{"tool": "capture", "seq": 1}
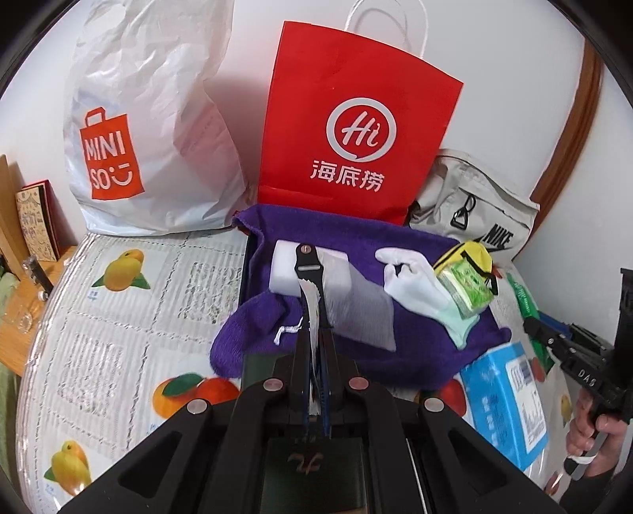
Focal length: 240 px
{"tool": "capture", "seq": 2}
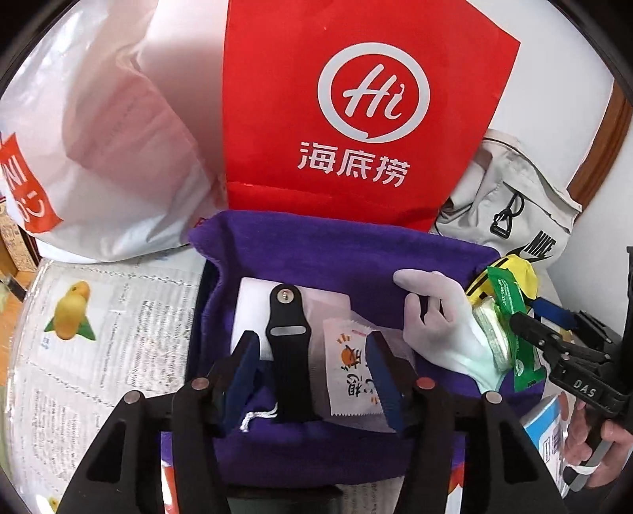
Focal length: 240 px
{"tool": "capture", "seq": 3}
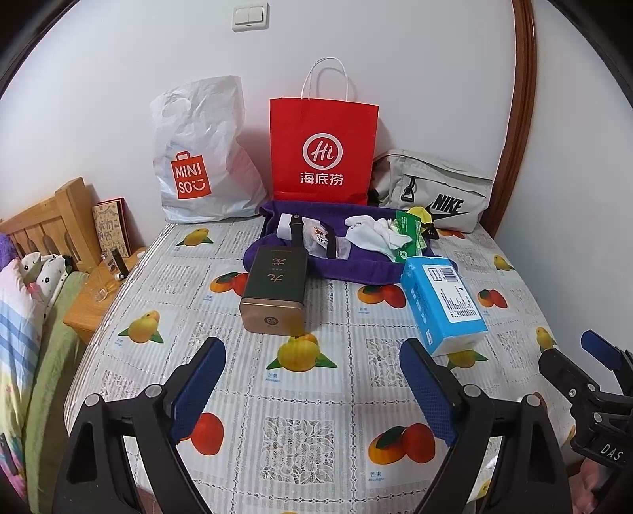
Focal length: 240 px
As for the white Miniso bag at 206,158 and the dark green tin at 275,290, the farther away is the white Miniso bag.
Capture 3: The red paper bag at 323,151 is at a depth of 18.6 inches.
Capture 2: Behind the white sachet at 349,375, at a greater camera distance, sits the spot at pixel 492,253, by 4.4 inches.
